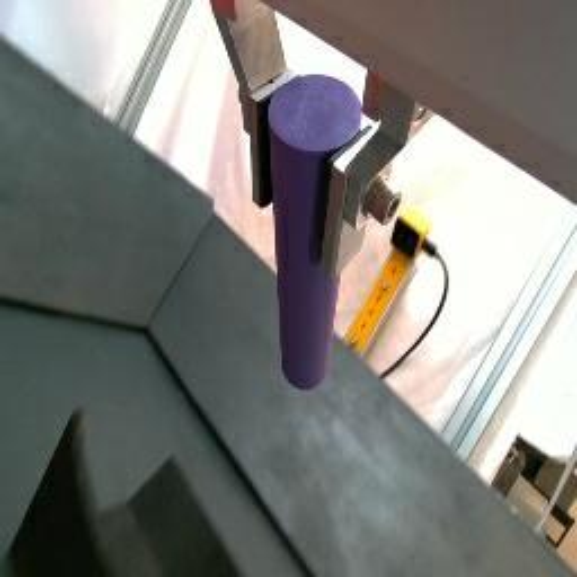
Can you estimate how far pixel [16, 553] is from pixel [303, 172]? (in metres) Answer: 0.222
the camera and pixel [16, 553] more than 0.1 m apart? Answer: yep
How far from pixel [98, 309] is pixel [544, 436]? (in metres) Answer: 0.580
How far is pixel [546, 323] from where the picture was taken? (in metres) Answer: 0.472
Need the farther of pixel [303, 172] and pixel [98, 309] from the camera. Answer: pixel [98, 309]
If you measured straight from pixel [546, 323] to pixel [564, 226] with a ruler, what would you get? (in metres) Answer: 0.110
